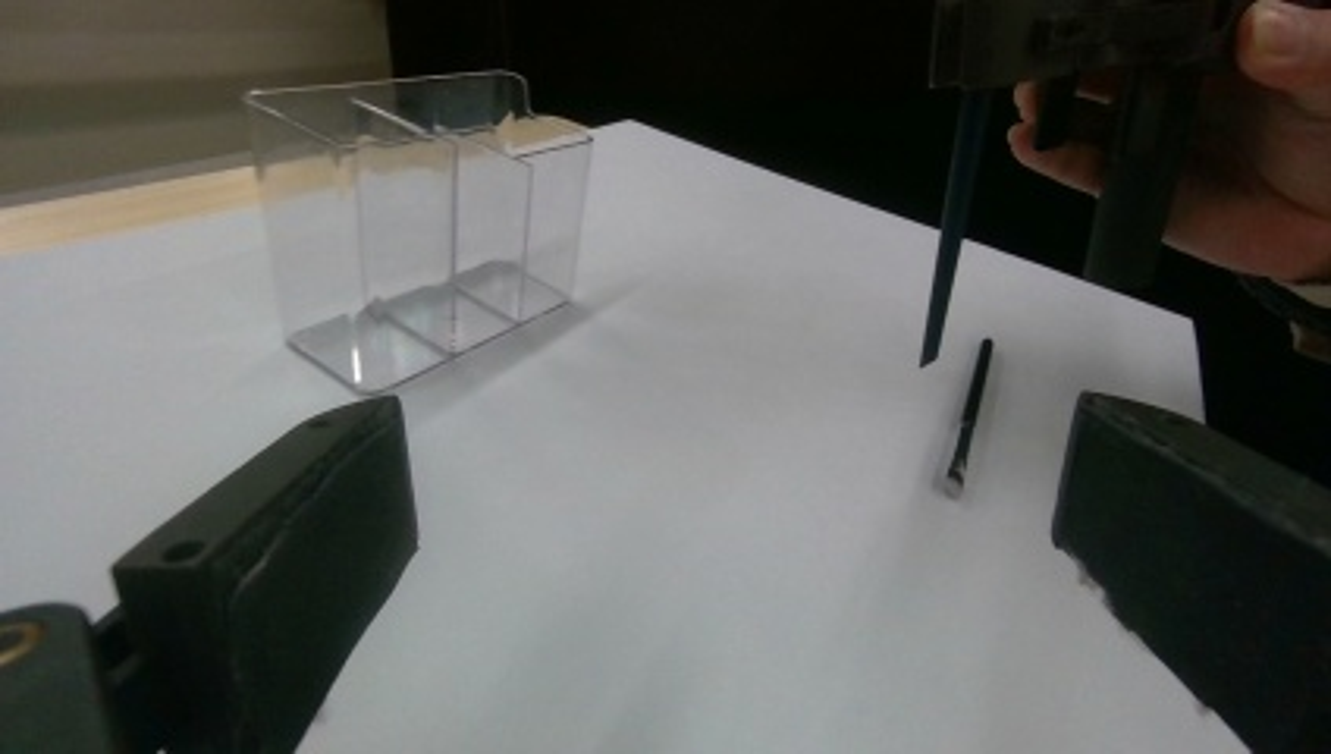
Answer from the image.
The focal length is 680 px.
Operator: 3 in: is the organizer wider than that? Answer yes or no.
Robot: yes
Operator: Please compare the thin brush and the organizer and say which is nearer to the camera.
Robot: organizer
